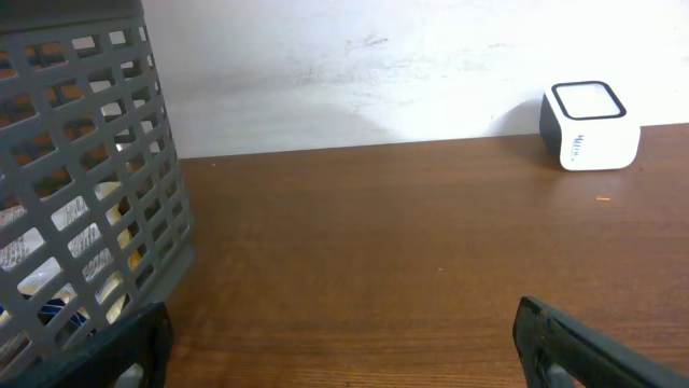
Operator: The grey perforated bin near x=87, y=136, left or right of the fingertips, and how much? Roughly is fine. Write numbers in words.
Robot: left eighteen centimetres
Operator: Going 22 centimetres along the direction the fingers point: short of the grey perforated bin still? Reply YES or NO.
Robot: NO
